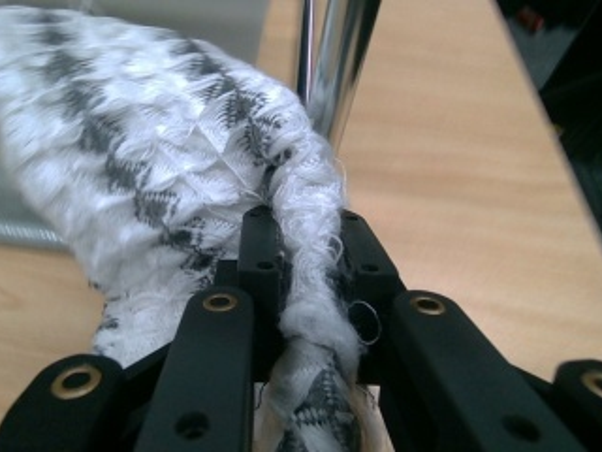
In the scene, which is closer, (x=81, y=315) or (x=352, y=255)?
(x=352, y=255)

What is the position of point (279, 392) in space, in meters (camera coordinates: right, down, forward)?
(-0.004, 0.030, 0.072)

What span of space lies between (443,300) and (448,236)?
113mm

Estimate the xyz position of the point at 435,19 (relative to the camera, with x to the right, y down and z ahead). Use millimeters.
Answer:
(101, -155, 316)

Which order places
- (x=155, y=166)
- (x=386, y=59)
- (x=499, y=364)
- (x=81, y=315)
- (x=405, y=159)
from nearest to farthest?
(x=499, y=364)
(x=155, y=166)
(x=81, y=315)
(x=405, y=159)
(x=386, y=59)

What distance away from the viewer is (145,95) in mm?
114

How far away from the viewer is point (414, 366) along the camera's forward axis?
0.064m

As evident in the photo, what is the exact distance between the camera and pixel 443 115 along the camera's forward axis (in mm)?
238

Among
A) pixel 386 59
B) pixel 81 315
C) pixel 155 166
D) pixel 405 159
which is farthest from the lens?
pixel 386 59

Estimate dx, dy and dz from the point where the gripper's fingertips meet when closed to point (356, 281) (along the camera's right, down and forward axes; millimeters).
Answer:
(12, 4, -30)

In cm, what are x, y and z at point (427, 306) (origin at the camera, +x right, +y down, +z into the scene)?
(2.3, 1.5, 7.7)

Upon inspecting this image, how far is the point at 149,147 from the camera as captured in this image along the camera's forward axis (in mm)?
107

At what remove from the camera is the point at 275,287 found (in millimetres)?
80

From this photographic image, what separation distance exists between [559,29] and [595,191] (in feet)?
3.429

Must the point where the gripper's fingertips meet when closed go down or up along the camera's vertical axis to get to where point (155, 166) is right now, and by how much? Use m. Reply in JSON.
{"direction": "up", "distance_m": 0.022}

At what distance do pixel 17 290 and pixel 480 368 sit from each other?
0.149 metres

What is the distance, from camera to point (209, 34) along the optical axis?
0.264m

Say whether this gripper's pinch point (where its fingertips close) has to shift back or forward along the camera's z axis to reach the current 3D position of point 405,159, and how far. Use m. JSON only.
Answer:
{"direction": "forward", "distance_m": 0.098}

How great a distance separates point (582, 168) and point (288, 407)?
1.444 metres

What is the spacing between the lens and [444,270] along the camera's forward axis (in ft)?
0.560

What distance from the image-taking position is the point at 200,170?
0.356 ft

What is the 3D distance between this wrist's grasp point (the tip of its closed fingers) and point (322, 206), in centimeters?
1.8

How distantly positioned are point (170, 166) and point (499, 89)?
23.2cm

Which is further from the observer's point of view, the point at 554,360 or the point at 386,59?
the point at 386,59

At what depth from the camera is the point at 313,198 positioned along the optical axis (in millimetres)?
102

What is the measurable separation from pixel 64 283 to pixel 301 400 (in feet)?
0.371

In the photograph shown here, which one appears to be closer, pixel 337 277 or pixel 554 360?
pixel 337 277
